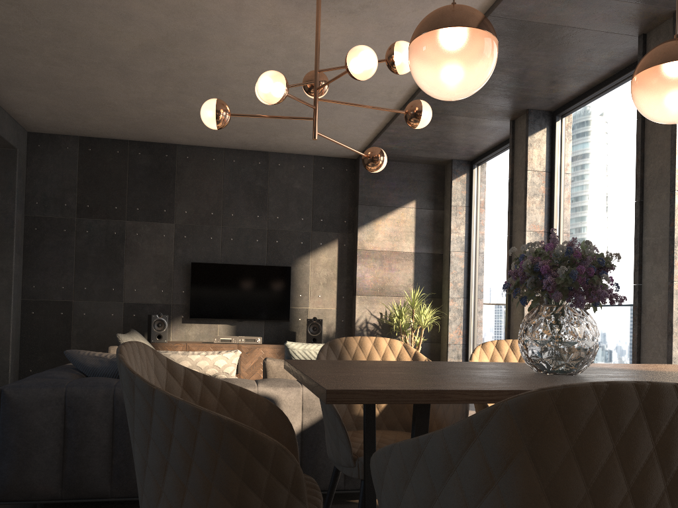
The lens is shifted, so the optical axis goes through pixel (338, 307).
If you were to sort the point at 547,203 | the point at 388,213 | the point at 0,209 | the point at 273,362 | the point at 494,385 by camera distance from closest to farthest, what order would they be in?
the point at 494,385 → the point at 273,362 → the point at 547,203 → the point at 0,209 → the point at 388,213

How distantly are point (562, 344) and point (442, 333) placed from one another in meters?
6.36

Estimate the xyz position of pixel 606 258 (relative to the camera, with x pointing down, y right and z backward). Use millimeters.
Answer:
(-133, 733, -1600)

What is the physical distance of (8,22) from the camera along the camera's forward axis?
4391mm

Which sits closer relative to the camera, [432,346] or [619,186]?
[619,186]

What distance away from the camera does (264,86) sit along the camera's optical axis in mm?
3380

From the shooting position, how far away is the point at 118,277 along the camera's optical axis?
7270mm

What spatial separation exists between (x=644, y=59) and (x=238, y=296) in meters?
6.20

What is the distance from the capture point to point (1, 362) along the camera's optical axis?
6724 mm

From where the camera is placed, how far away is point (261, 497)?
1.28 metres

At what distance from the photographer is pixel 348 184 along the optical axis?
7.87 metres

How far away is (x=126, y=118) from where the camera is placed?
255 inches

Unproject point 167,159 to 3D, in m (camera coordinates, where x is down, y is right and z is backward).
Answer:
(-1.88, -2.17, -7.40)

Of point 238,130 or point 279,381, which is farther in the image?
point 238,130

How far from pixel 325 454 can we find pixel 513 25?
10.8ft

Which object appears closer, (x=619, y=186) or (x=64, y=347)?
(x=619, y=186)

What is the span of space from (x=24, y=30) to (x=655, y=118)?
4.64 metres

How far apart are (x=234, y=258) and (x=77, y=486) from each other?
5201mm

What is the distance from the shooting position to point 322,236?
7.79m

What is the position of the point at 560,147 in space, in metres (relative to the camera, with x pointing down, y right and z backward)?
(-1.56, 2.16, -5.71)

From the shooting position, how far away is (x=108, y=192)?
7.26 meters

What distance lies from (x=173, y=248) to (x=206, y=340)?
1247 millimetres

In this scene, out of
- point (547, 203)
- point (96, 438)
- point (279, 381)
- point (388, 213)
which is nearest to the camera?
point (96, 438)
